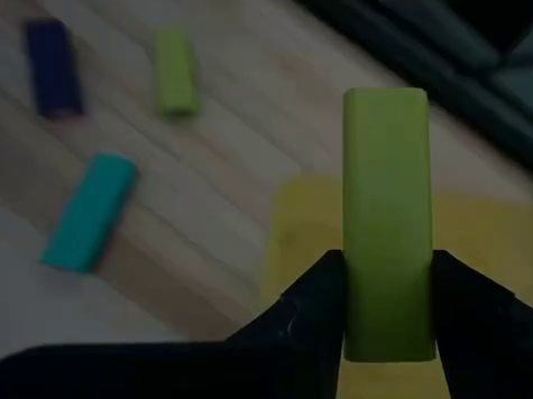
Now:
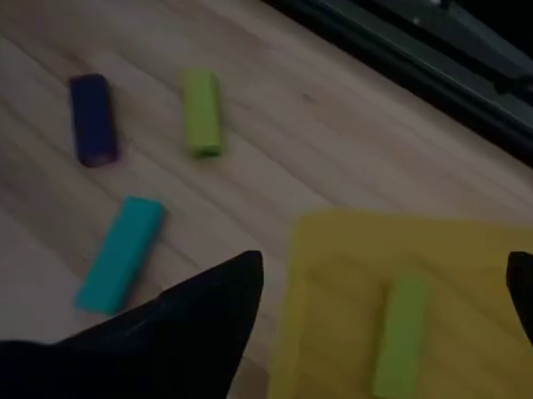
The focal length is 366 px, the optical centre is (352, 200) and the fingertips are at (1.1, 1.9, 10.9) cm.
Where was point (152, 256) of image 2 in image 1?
[124, 214]
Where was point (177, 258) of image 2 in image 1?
[151, 217]
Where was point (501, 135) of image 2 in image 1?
[467, 113]
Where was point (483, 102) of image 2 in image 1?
[449, 82]
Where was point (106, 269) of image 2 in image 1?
[75, 227]
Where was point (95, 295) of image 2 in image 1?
[65, 253]
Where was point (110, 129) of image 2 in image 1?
[73, 83]
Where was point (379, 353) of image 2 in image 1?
[353, 310]
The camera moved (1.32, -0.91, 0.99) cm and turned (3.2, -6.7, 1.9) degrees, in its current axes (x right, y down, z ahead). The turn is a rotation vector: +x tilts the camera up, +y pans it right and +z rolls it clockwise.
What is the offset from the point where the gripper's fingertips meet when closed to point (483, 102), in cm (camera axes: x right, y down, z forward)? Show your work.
Match in image 1: (449, 82)
Lens distortion: small
With the camera's turn undone = (449, 82) rotated by (-3.2, 6.7, -1.9) degrees = (491, 96)
Shift in x = 491 - 483 = 8 px, too small to triangulate
Depth by eye: about 31.4 cm
Right of the camera = (x - centre x) * depth / focal length = (483 - 352) * 31.4 / 366 = 11.2 cm
Down from the camera = (y - centre y) * depth / focal length = (102 - 200) * 31.4 / 366 = -8.4 cm
From the fingertips = (right, down, depth) - fingertips = (11.2, -8.4, 31.4) - (1.1, 1.9, 10.9) = (10.1, -10.3, 20.5) cm
Would the fingertips close on that exact spot? no
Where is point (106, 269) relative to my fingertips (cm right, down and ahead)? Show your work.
Match in image 1: (75, 227)
Lens distortion: small
With the camera's turn undone = (75, 227) rotated by (-3.2, 6.7, -1.9) degrees = (137, 253)
Shift in x = 137 - 106 = 31 px
Pixels from centre = 137 - 352 = -215 px
Depth = (focal length * move right - pixels from centre * move ahead) / shift = (366 * 1.32 - (-215) * 0.99) / 31 = (483.12 - (-212.85)) / 31 = 695.97 / 31 = 22.5 cm
Right of the camera: about -15.4 cm
Down from the camera: about 4.3 cm
From the fingertips = (right, down, depth) - fingertips = (-15.4, 4.3, 22.5) - (1.1, 1.9, 10.9) = (-16.5, 2.4, 11.6) cm
Would the fingertips close on that exact spot? no
